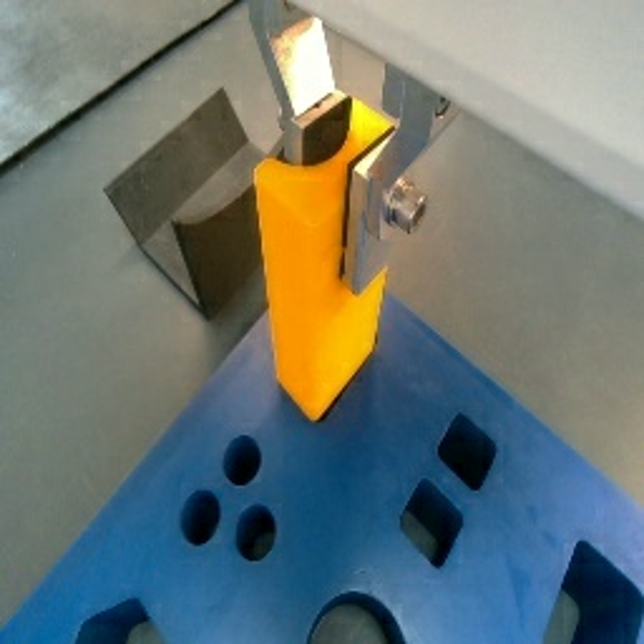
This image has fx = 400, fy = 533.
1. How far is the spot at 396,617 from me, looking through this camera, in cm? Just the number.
16.1
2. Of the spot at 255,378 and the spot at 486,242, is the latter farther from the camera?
Yes
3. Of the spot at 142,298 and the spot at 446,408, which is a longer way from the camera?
spot at 142,298
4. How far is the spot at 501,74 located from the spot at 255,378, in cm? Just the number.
16.4
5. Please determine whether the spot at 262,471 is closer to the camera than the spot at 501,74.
No
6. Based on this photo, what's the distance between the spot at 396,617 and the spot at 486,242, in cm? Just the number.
22.5
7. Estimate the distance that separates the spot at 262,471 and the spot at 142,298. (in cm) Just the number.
16.0
